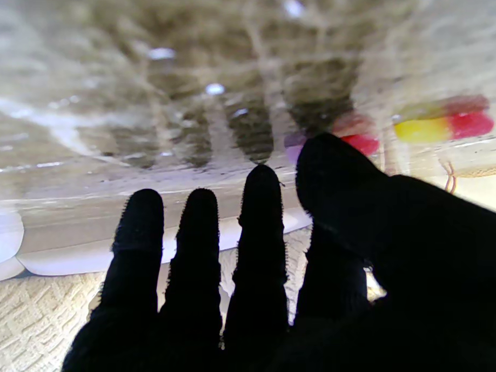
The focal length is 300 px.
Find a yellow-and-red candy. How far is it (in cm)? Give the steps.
Pixel: (454, 118)
Edges: (394, 128), (487, 113)
Apparent span = √((487 − 394)² + (128 − 113)²) = 94 px
Actual span ≈ 3.0 cm
Depth = focal length × actual span ÷ apparent span = 300 × 3.0 ÷ 94 = 9.6 cm
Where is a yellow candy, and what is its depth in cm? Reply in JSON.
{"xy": [422, 130], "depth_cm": 9.3}
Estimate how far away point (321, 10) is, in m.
0.036
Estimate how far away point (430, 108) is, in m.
0.082
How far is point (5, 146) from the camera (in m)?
0.072
